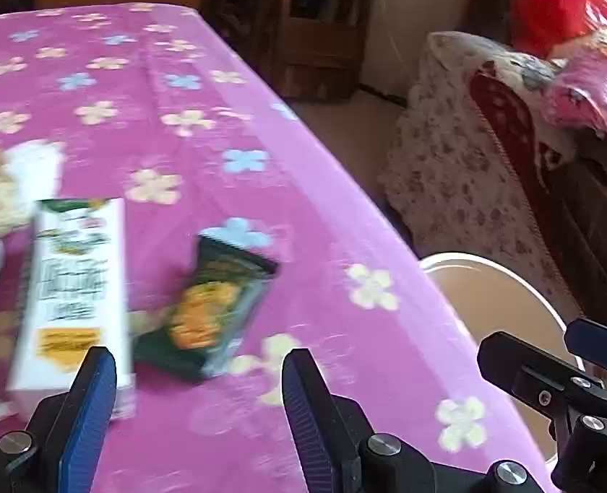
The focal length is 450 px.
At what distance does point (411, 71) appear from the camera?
157.6 cm

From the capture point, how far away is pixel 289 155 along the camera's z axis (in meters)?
0.380

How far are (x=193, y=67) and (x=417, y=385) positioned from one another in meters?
0.406

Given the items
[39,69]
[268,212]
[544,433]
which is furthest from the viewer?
[544,433]

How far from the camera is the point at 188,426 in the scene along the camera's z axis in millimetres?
189

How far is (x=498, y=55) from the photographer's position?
29.57 inches

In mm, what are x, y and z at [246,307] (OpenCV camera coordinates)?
(-29, 31, 223)

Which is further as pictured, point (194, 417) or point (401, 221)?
point (401, 221)

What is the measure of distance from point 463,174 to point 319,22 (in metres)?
0.765

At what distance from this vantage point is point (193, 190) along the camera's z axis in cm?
30.9

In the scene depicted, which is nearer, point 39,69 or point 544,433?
point 39,69

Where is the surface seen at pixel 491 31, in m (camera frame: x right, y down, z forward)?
(0.721, -0.755, 1.377)

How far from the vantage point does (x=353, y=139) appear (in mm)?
1390

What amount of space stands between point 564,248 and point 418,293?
477 millimetres

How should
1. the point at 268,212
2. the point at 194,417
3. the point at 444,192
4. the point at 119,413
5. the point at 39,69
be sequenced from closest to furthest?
the point at 119,413 < the point at 194,417 < the point at 268,212 < the point at 39,69 < the point at 444,192

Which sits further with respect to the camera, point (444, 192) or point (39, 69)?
point (444, 192)

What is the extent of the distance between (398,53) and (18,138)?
1526mm

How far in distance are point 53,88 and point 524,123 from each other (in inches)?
28.55

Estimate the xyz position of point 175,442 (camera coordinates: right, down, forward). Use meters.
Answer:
(-0.054, 0.089, 0.181)

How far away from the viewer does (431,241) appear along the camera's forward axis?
99.3 cm

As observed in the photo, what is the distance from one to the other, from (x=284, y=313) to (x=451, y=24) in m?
1.613

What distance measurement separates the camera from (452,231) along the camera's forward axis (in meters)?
0.925

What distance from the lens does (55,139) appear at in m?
0.308
